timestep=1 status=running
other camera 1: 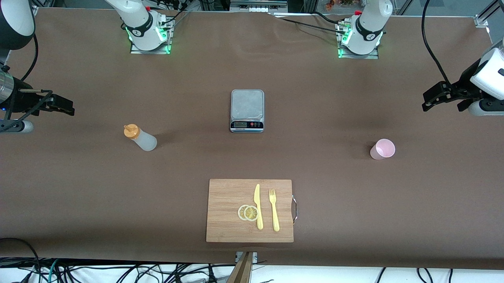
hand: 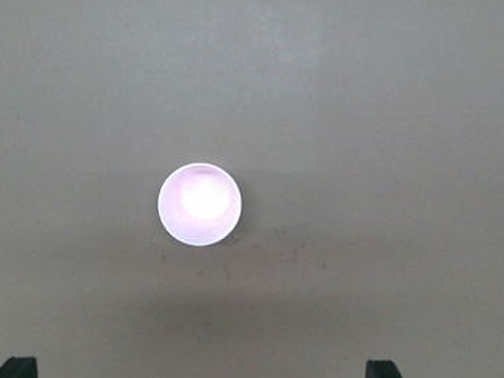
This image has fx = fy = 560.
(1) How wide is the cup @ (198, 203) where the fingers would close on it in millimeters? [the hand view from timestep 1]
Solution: 80
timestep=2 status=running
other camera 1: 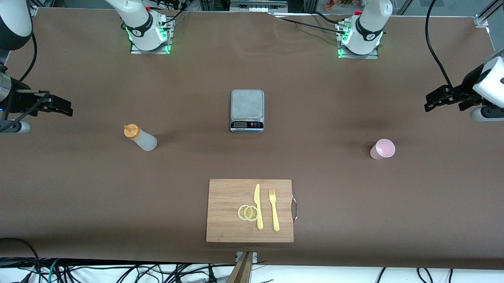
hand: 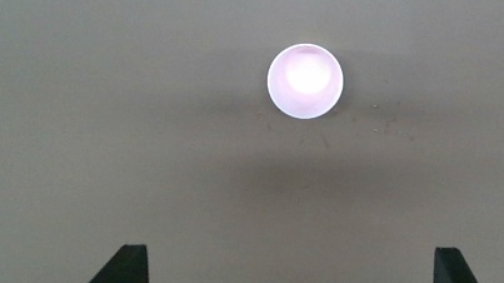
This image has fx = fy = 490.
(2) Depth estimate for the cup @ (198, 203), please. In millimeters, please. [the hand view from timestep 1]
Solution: 576
